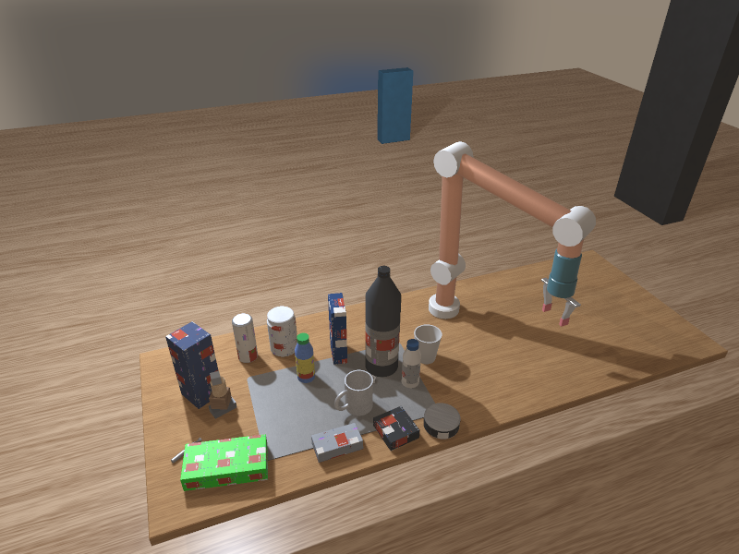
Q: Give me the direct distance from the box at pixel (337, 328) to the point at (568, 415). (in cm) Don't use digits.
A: one hundred twenty-two centimetres
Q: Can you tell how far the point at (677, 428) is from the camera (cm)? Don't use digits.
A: two hundred nine centimetres
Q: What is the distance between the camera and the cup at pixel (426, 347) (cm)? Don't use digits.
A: one hundred forty-two centimetres
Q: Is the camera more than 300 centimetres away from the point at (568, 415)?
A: nope
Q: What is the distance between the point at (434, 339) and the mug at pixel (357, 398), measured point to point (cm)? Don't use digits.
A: thirty centimetres
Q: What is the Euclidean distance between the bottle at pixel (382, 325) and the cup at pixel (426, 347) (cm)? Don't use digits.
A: seventeen centimetres
